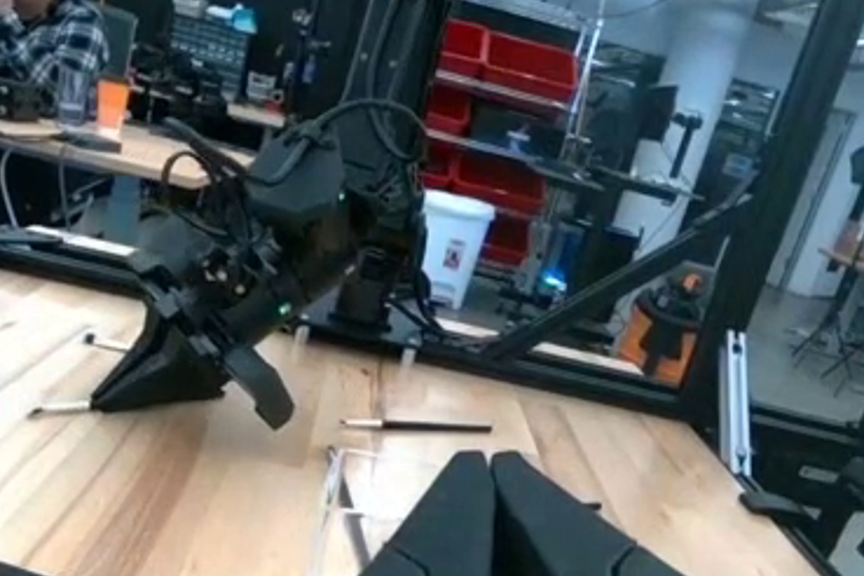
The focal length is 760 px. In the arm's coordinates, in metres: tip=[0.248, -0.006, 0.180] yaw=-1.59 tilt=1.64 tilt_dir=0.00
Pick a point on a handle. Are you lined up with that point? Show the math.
Handle: pixel (5, 574)
Where the gripper would land, going straight down: below the image
Offset right in the image ~ -0.156 m
Offset up in the image ~ 0.201 m
Image right, in the arm's axes = (cos(yaw), sin(yaw)) = (cos(-1.59), sin(-1.59)) = (-0.019, -1.000)
Image up, in the arm's axes = (-sin(yaw), cos(yaw)) = (1.000, -0.019)
Move = offset right * image right + offset up * image up = -0.156 * (-0.019, -1.000) + 0.201 * (1.000, -0.019) = (0.204, 0.152) m
Goal = tip + move = (0.248, -0.006) + (0.204, 0.152) = (0.452, 0.146) m
Length of the move = sqrt(0.204**2 + 0.152**2) = 0.254 m
Lined up (within 0.02 m)? 0.254 >= 0.02, so no
